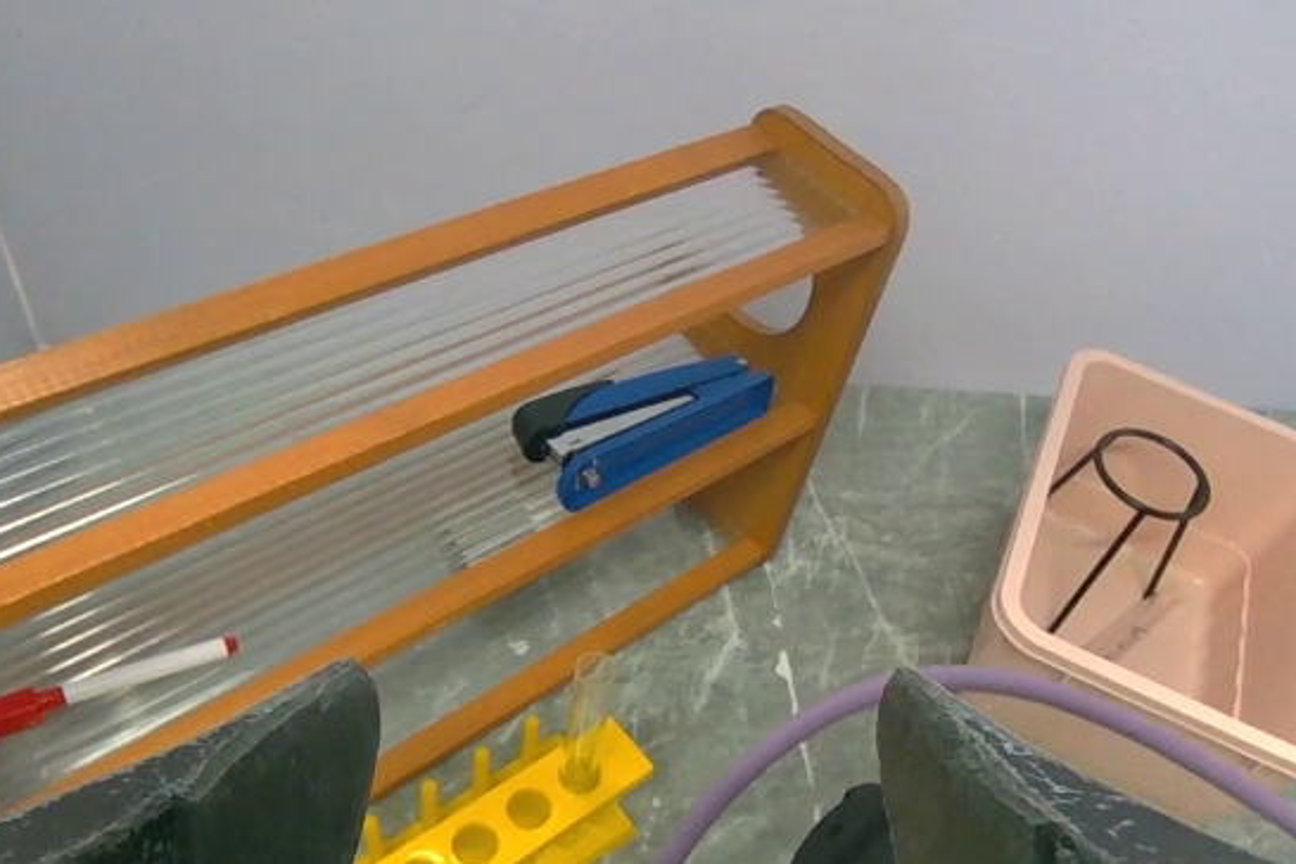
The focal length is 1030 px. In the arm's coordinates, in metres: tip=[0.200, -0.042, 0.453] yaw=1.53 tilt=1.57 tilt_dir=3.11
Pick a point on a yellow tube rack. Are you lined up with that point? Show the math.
Yellow tube rack: pixel (492, 846)
Where the gripper would land, going straight down: below the picture
Offset right in the picture ≈ -0.017 m
Offset up in the picture ≈ 0.127 m
Picture right, in the arm's axes = (cos(yaw), sin(yaw)) = (cos(1.53), sin(1.53)) = (0.041, 0.999)
Picture up, in the arm's axes = (-sin(yaw), cos(yaw)) = (-0.999, 0.041)
Move = offset right · picture right + offset up · picture up = -0.017 · (0.041, 0.999) + 0.127 · (-0.999, 0.041) = (-0.128, -0.012) m
New position = tip + move = (0.200, -0.042) + (-0.128, -0.012) = (0.072, -0.054) m
Length of the move = √((-0.128)² + (-0.012)²) = 0.129 m
Lined up (within 0.02 m)? 0.129 ≥ 0.02, so no
